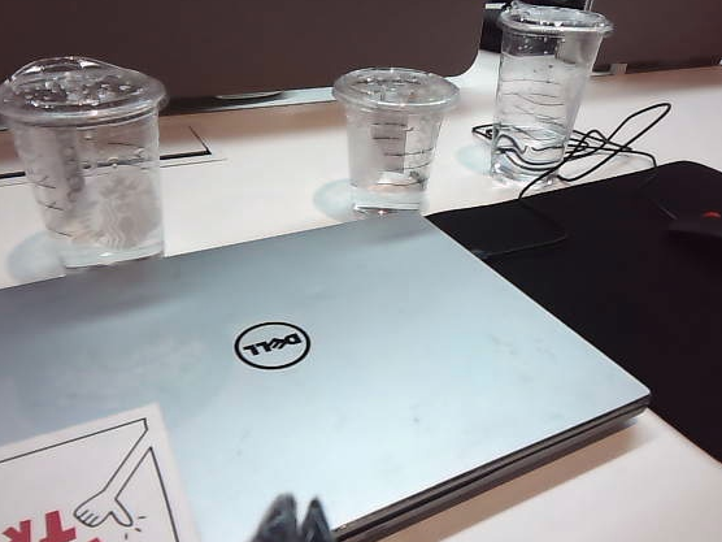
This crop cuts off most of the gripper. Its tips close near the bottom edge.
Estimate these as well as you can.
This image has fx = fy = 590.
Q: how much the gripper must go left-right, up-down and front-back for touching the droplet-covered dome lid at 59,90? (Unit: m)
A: left 0.162 m, then up 0.013 m, then forward 0.278 m
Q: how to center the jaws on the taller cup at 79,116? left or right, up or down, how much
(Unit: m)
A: left 0.140 m, then up 0.005 m
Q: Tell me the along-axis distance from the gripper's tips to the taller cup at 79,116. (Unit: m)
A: ~0.250 m
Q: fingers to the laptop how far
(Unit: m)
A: ~0.212 m
